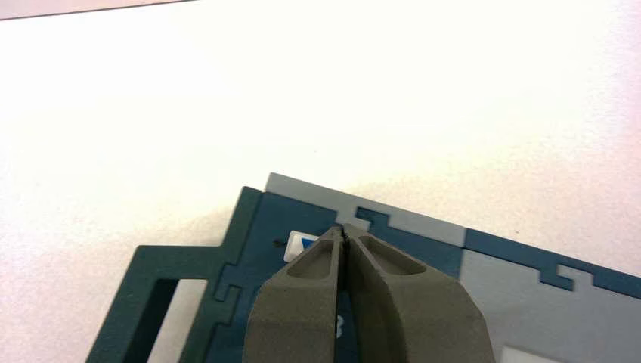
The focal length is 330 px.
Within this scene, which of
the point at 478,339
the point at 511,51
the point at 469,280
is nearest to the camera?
the point at 478,339

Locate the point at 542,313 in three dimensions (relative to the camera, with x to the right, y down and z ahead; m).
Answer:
(0.102, 0.059, 0.148)

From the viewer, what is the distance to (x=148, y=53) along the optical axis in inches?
11.15

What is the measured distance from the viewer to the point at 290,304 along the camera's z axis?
7.5 cm

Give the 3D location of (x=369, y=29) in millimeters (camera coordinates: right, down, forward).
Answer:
(45, -142, 298)

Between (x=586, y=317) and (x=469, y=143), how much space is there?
0.500 ft

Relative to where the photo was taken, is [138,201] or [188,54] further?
[188,54]

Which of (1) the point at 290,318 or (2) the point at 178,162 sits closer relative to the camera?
(1) the point at 290,318

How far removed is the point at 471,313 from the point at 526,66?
300 mm

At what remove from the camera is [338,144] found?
0.864 ft

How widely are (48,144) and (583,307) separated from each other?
36.2cm

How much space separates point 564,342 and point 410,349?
0.123 m

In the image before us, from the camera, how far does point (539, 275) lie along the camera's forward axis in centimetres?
15.3

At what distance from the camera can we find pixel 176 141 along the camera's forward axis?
0.260 meters

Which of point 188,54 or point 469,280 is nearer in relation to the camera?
point 469,280

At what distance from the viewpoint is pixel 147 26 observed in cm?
29.1

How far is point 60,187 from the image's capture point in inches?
9.65

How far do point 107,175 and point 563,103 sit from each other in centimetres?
38.1

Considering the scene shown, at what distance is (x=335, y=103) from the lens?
27.5 cm

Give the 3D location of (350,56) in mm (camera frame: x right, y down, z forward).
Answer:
(27, -113, 288)

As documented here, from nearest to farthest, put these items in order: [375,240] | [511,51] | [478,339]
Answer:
[478,339] → [375,240] → [511,51]

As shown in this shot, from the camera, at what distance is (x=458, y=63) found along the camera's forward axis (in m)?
0.290

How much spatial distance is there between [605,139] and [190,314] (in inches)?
14.03
